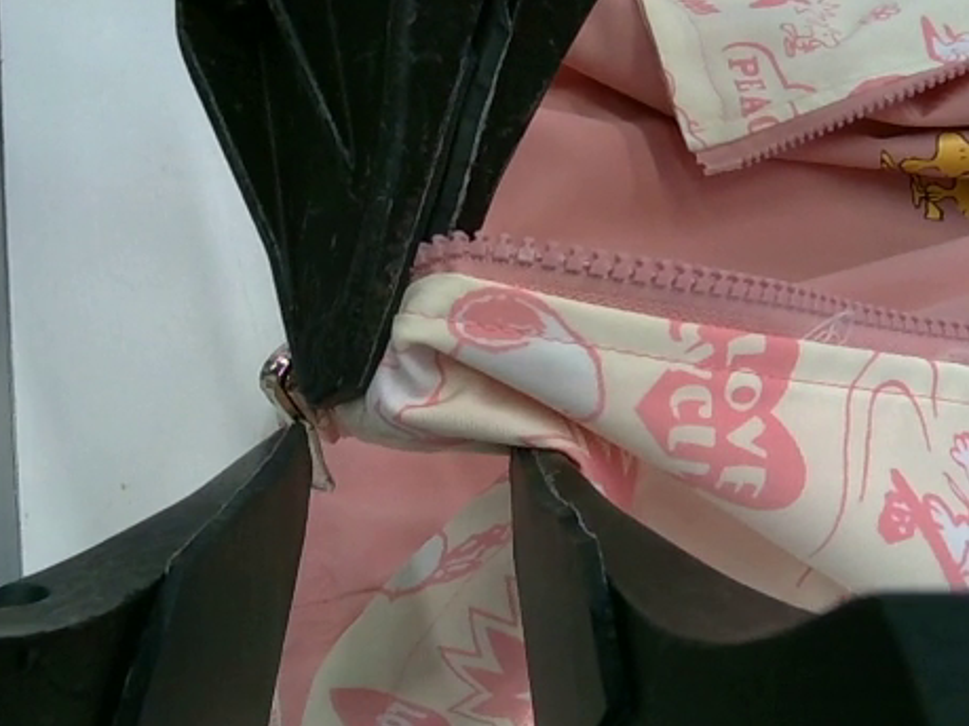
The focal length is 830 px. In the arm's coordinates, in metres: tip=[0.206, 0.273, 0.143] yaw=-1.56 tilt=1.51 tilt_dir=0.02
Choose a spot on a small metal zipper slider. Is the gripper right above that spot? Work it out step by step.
Small metal zipper slider: at (283, 383)
Where the gripper would land: (407, 450)
Offset right in the picture ≈ -0.021 m
Offset up in the picture ≈ 0.006 m
Picture right, in the arm's axes = (cos(yaw), sin(yaw)) = (cos(-1.56), sin(-1.56)) = (0.011, -1.000)
Picture up, in the arm's axes = (-sin(yaw), cos(yaw)) = (1.000, 0.011)
Move = offset right · picture right + offset up · picture up = -0.021 · (0.011, -1.000) + 0.006 · (1.000, 0.011) = (0.006, 0.021) m
New position = tip + move = (0.206, 0.273) + (0.006, 0.021) = (0.212, 0.294) m
Distance to move = √(0.006² + 0.021²) = 0.022 m
Lined up (within 0.02 m)? 0.022 ≥ 0.02, so no
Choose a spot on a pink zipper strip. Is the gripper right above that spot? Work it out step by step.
Pink zipper strip: at (659, 288)
Where the gripper would land: (407, 450)
Offset right in the picture ≈ 0.041 m
Offset up in the picture ≈ 0.013 m
Picture right, in the arm's axes = (cos(yaw), sin(yaw)) = (cos(-1.56), sin(-1.56)) = (0.011, -1.000)
Picture up, in the arm's axes = (-sin(yaw), cos(yaw)) = (1.000, 0.011)
Move = offset right · picture right + offset up · picture up = 0.041 · (0.011, -1.000) + 0.013 · (1.000, 0.011) = (0.013, -0.041) m
New position = tip + move = (0.206, 0.273) + (0.013, -0.041) = (0.219, 0.232) m
Distance to move = √(0.013² + (-0.041)²) = 0.043 m
Lined up (within 0.02 m)? 0.043 ≥ 0.02, so no
